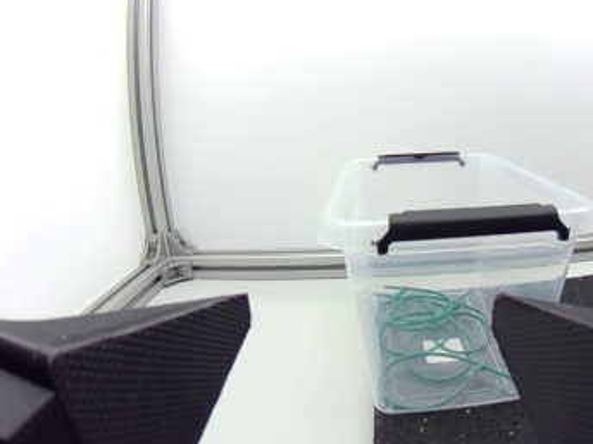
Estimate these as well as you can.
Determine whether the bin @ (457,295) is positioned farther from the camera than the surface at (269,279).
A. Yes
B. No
B. No
